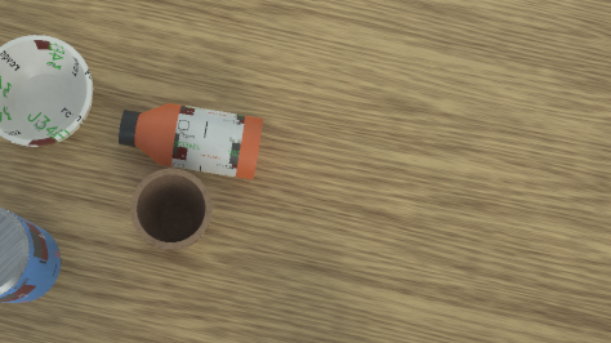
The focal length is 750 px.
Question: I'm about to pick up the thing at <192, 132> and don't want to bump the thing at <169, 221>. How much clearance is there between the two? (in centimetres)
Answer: ~1.9 cm

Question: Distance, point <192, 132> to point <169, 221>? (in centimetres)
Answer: ~8.5 cm

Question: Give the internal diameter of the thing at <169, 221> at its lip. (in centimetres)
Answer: ~5.1 cm

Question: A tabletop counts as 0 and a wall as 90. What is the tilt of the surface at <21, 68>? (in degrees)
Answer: ~54°

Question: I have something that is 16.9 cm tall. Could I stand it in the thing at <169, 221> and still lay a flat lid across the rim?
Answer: no

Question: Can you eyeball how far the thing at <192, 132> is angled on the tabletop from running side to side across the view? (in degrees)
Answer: ~8°

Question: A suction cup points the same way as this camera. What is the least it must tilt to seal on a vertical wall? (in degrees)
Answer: ~77°

